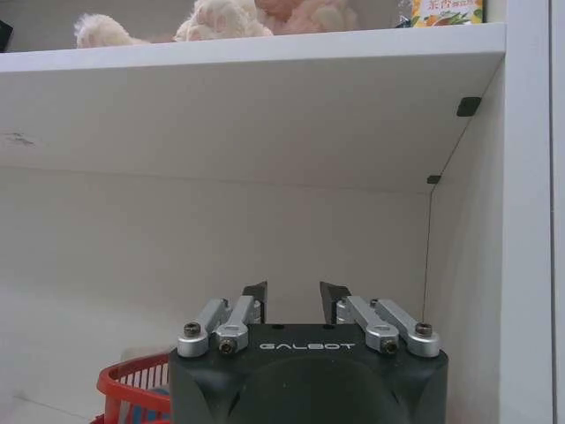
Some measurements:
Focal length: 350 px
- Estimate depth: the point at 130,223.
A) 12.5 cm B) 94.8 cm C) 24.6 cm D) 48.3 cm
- D
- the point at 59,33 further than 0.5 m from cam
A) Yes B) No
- A
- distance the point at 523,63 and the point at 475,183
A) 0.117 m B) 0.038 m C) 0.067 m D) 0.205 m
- C
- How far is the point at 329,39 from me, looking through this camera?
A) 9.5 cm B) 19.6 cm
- B
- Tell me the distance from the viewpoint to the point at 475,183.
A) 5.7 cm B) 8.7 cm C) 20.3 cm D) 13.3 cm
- C
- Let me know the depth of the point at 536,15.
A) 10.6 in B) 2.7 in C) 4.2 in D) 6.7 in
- D
